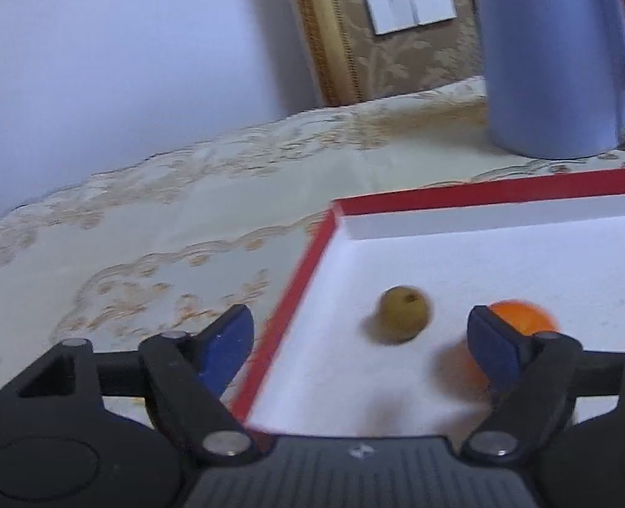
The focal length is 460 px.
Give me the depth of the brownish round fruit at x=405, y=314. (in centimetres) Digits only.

23.2

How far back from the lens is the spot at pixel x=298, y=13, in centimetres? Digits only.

76.8

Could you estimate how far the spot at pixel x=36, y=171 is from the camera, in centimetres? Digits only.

90.7

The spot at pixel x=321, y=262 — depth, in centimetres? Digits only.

29.7

